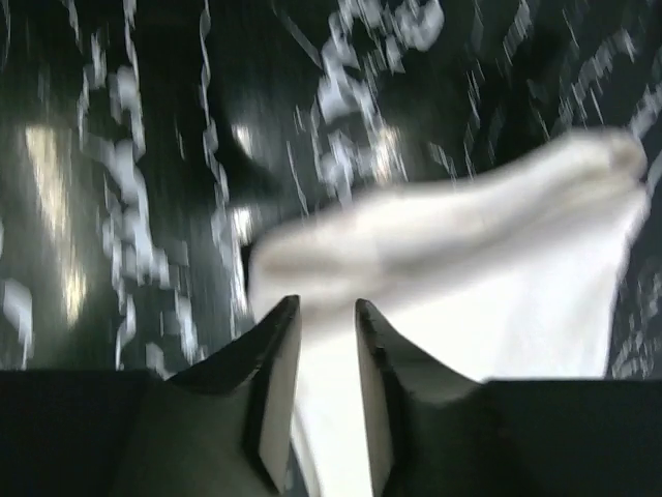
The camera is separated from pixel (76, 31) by 0.135 m.
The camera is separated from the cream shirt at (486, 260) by 0.243 m.
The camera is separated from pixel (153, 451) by 0.042 m.
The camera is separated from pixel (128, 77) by 0.146 m.
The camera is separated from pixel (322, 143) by 0.184 m.
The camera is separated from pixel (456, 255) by 0.237 m.
